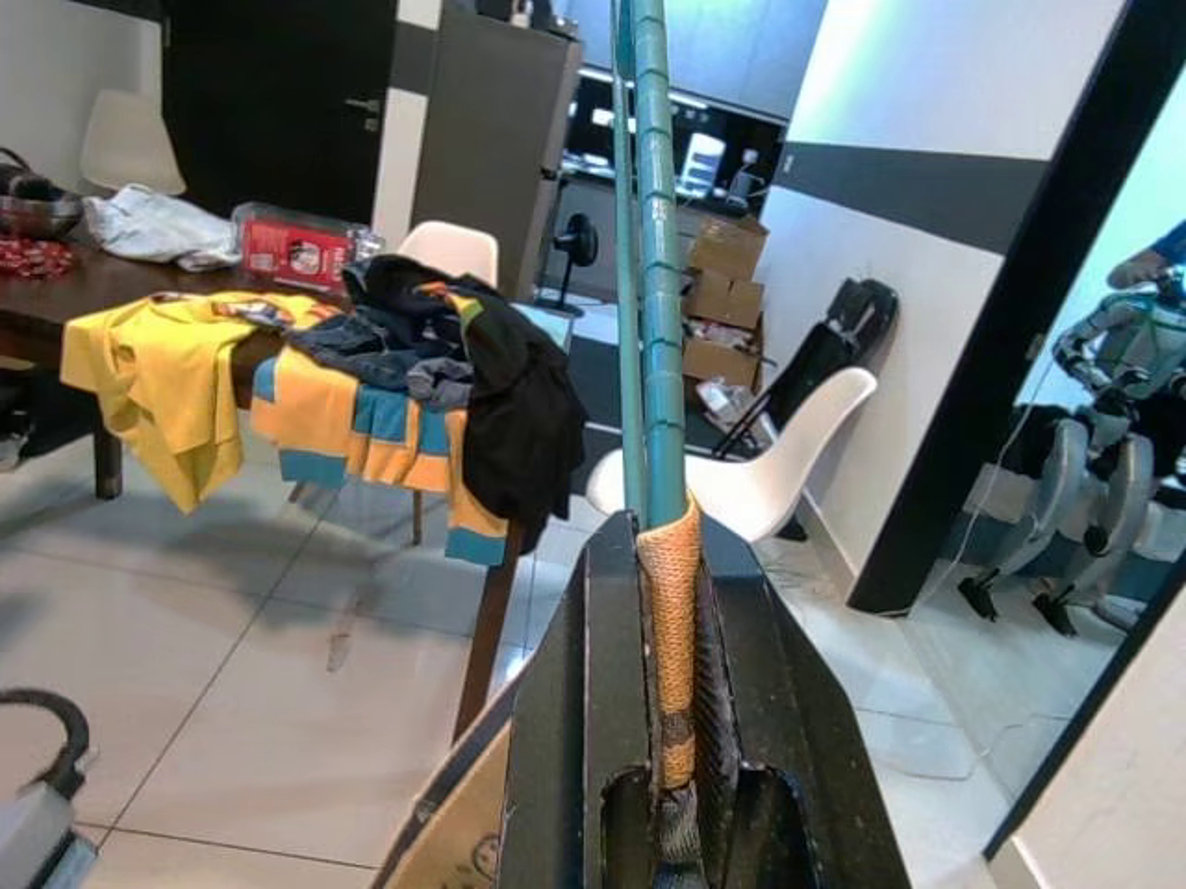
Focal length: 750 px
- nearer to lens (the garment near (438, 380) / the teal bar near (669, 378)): teal bar
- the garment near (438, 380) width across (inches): 3.2
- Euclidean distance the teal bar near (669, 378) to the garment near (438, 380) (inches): 36.4
